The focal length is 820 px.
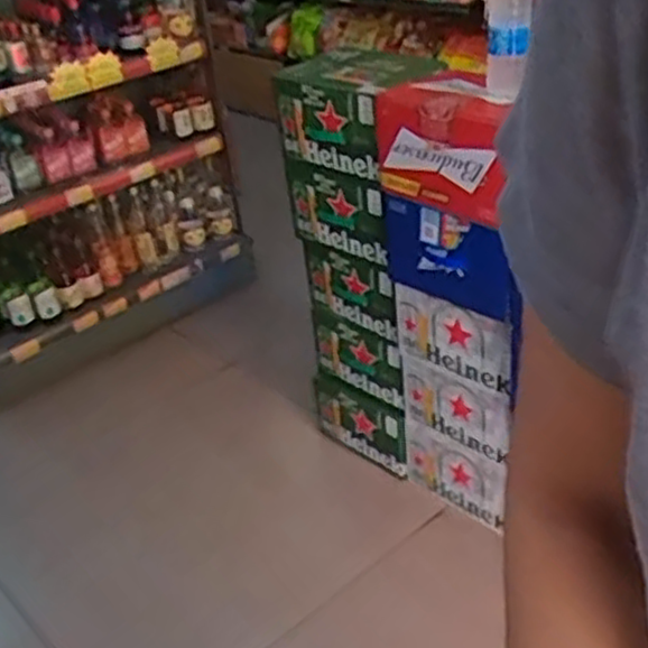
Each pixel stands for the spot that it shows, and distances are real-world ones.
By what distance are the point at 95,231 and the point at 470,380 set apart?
1.411 meters

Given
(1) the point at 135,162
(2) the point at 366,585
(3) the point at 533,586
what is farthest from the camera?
(1) the point at 135,162

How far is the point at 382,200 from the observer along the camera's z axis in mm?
1546

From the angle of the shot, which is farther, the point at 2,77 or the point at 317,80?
the point at 2,77

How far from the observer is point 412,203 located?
147.2 centimetres

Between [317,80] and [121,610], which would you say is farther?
[121,610]

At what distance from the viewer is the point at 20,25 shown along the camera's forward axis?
222.2cm

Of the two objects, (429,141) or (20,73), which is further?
(20,73)

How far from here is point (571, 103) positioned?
9.50 inches

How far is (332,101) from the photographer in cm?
151.6

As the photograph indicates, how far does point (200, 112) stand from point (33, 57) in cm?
53.7

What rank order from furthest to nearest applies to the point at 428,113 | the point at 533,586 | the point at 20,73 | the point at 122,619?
the point at 20,73, the point at 122,619, the point at 428,113, the point at 533,586

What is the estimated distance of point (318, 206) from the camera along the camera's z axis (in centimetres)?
170.6

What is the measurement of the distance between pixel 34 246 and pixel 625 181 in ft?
8.173

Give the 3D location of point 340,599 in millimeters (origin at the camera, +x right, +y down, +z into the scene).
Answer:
(33, 550, 1640)

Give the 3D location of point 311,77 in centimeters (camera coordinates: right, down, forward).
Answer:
(-2.4, -46.1, 153.9)

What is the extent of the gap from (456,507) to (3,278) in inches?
62.11

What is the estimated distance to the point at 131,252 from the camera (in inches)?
102.76

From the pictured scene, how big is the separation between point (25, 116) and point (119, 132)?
272 millimetres

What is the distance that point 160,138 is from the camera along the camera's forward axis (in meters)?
2.599

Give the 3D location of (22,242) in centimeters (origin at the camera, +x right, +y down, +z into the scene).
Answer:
(-91.2, -24.7, 251.5)

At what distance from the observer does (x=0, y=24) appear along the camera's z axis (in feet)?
7.221

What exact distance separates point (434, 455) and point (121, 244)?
128.3cm
